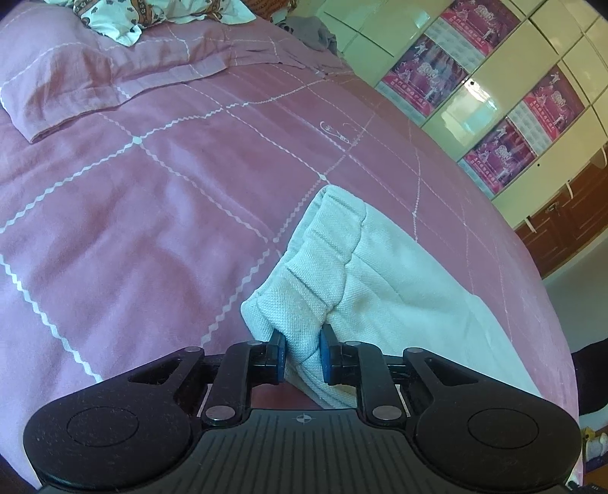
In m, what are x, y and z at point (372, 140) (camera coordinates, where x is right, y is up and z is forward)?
(0.139, 0.252, 0.531)

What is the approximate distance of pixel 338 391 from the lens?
146 mm

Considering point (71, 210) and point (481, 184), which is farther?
point (481, 184)

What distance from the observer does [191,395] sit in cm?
7.5

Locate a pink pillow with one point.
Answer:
[87,76]

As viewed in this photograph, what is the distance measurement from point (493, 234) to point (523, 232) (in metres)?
2.238

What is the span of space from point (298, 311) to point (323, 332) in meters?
0.025

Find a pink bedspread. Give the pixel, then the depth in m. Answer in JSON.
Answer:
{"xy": [151, 227], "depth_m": 0.168}

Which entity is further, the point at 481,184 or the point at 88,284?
the point at 481,184

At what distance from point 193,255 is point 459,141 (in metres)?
2.019

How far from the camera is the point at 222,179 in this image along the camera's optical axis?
0.752 ft

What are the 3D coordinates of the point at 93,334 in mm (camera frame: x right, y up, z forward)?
(-108, -36, 114)

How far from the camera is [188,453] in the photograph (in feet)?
0.153

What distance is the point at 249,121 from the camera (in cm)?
32.2

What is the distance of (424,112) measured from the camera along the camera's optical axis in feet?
5.187

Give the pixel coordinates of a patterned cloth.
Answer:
(151, 15)

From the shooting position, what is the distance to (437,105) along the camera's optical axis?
1518 millimetres

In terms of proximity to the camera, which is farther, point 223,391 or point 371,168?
point 371,168

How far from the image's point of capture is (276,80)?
464 millimetres

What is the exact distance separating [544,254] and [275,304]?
341.3 cm
